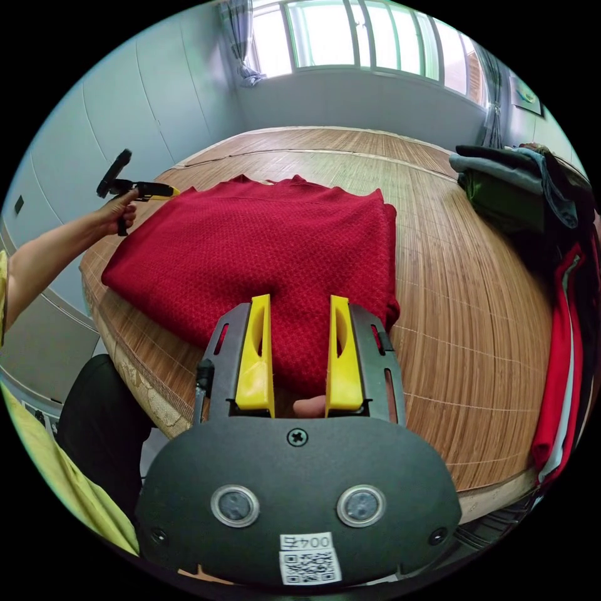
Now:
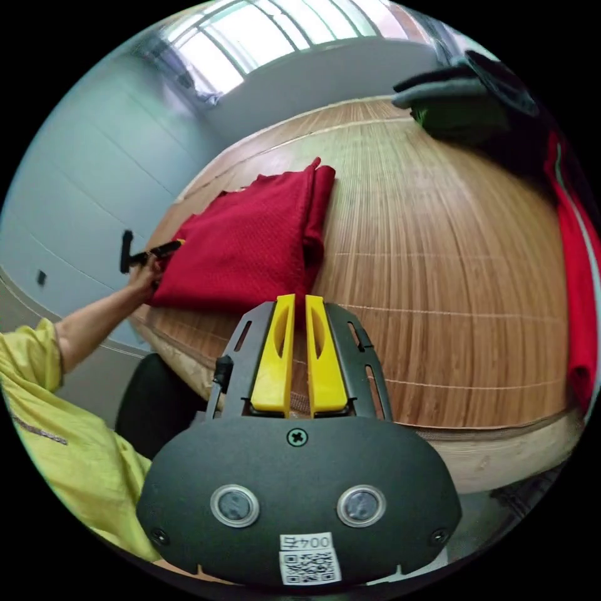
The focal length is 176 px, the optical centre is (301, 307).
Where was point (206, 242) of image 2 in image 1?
[217, 237]
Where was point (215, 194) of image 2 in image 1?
[228, 175]
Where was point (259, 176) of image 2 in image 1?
[296, 177]
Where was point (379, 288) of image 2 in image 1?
[438, 378]
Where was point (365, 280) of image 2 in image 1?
[428, 366]
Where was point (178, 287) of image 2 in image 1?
[159, 291]
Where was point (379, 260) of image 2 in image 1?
[440, 346]
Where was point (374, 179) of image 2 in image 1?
[431, 242]
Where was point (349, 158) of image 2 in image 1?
[402, 200]
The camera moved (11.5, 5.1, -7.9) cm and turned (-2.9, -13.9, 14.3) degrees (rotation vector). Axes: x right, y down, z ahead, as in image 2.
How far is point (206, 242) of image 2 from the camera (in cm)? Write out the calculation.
Match in image 1: (217, 237)
Lens distortion: too large to triangulate
Estimated depth ≈ 33.5 cm
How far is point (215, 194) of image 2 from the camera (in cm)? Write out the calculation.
Match in image 1: (228, 175)
Lens distortion: too large to triangulate
Estimated depth ≈ 59.1 cm
